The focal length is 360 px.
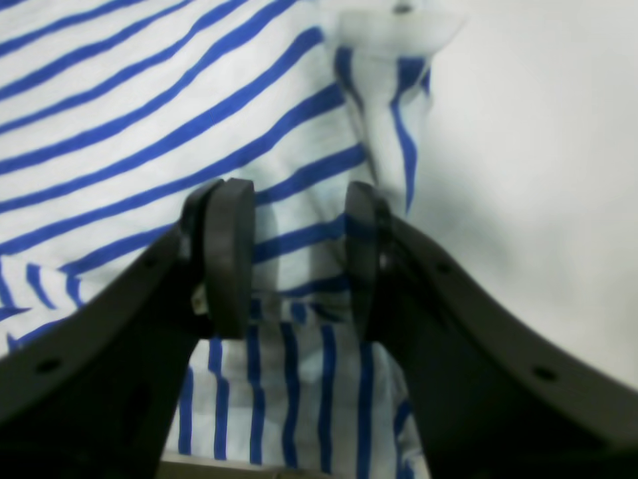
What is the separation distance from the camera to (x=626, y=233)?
16.0 cm

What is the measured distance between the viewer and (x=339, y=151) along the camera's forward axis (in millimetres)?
153

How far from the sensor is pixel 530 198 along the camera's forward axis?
6.33 inches

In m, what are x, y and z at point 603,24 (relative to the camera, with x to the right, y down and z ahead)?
(0.110, -0.084, 0.148)

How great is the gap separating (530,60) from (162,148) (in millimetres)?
161

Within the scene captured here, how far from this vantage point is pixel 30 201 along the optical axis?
0.173 metres

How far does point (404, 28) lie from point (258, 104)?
6.7 cm

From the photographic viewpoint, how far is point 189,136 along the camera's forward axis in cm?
16.3

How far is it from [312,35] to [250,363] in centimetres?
14.6

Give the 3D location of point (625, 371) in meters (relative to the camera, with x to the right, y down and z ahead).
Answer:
(0.134, 0.058, 0.168)

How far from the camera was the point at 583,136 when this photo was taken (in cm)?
15.5

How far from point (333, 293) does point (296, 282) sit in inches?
0.64

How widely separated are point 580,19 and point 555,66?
0.019m

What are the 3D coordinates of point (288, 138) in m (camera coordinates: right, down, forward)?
(-0.013, -0.043, 0.155)

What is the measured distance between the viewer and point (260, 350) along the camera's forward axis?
16.7 cm

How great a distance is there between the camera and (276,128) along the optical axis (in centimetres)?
15.6

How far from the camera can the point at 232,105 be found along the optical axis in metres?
0.159

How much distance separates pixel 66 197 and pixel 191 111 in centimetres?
7.8
